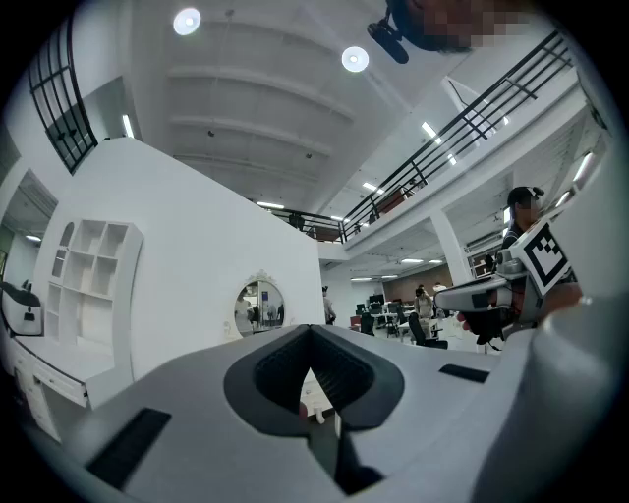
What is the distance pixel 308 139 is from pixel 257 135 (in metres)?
1.546

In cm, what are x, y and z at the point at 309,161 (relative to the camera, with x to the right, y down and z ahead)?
(-11.8, -310.2, 462.5)

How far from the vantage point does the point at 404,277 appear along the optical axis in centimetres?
628.0

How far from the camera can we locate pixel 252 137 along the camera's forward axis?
142.14 inches

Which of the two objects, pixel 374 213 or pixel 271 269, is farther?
pixel 374 213

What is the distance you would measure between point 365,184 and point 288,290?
523.1 centimetres

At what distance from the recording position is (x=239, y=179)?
4844mm

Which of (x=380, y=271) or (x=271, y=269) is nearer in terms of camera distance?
(x=271, y=269)

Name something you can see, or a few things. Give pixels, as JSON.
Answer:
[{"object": "mirror", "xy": [257, 305]}]

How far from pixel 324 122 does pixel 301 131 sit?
2.409 ft

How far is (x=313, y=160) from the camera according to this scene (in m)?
4.602

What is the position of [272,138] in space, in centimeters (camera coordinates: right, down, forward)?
(-119.6, -343.1, 373.8)

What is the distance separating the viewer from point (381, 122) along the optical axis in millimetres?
3132

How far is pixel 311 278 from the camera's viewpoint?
1.661m

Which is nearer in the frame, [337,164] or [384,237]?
[384,237]

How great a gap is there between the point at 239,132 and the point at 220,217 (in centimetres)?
390.8

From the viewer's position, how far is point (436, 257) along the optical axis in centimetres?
537.9

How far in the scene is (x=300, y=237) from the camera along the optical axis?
5.867 ft
